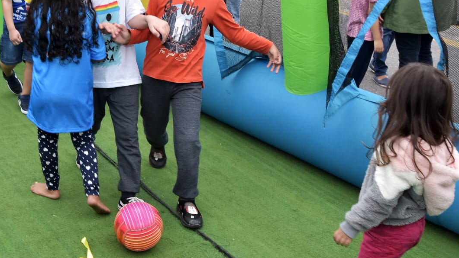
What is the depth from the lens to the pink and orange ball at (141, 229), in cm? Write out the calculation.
Edge pixels: (139, 201), (139, 251)
Actual size across the line of sight ≈ 28.5 cm
Size in the image = 251 − 201 = 50 px
Focal length ≈ 590 px
Distance from the camera = focal length × actual size ÷ size in the image = 590 × 28.5 ÷ 50 = 336.3 cm
